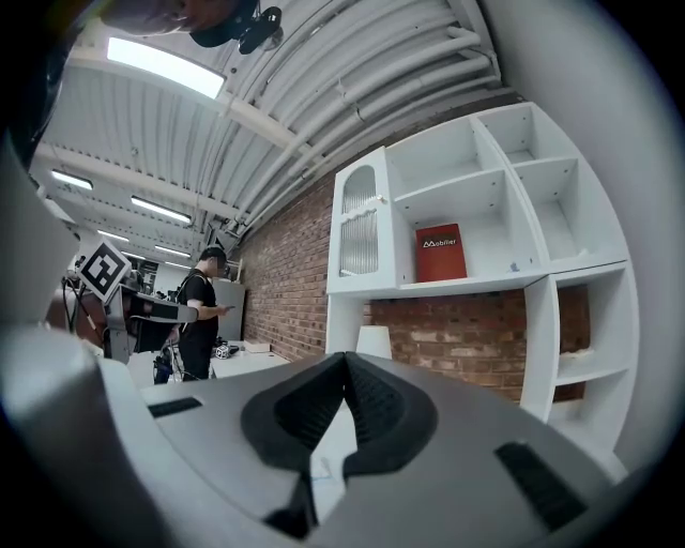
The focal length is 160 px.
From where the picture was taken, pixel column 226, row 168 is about 1.76 m away.
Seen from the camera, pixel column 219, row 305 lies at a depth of 1.19 m.
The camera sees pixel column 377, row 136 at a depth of 1.12 m.
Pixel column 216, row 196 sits 2.34 m from the camera.
